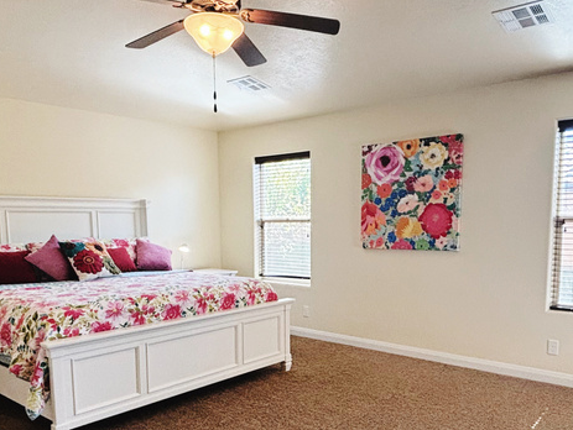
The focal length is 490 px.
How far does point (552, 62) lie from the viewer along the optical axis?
3.63m

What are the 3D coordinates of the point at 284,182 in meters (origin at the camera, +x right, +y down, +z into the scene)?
(-0.02, -0.32, 5.70)

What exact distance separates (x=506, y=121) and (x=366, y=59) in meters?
1.32

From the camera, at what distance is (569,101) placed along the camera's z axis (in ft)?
12.4

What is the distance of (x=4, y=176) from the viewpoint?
452 centimetres

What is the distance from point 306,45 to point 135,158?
276 centimetres

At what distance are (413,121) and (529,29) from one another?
1.60 m

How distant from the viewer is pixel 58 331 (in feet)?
9.05

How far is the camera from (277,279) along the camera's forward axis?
5765 mm

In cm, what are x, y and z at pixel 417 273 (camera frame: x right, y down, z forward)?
(124, 58, 454)

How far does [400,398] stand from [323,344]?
1735 mm

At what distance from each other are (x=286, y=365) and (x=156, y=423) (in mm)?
1341

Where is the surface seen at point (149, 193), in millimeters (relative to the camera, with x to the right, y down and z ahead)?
(-1501, -187, 5545)

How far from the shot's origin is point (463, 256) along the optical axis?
13.9ft

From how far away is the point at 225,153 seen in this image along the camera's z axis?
6222mm

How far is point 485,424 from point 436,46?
8.07 feet

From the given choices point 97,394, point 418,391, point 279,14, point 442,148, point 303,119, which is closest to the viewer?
point 279,14

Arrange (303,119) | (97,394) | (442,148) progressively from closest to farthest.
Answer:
(97,394) → (442,148) → (303,119)

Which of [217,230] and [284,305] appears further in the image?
[217,230]

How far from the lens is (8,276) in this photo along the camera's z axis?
389 centimetres

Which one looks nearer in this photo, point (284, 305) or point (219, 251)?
point (284, 305)

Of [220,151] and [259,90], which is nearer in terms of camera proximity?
[259,90]

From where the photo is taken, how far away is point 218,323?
357 cm
